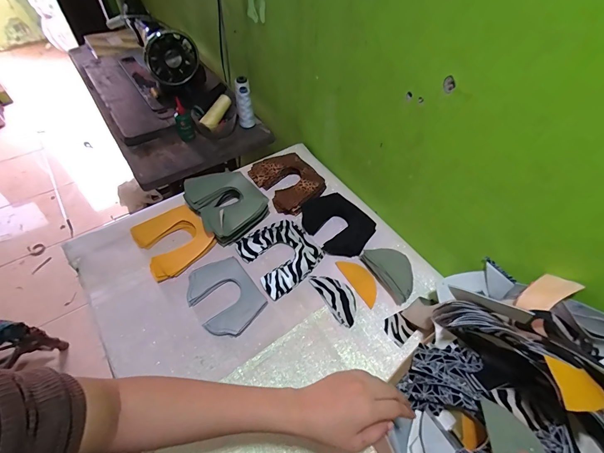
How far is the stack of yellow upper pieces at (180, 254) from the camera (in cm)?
69.2
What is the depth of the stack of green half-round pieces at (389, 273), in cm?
64.1
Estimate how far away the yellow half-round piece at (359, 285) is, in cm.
65.2
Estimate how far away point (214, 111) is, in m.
0.885
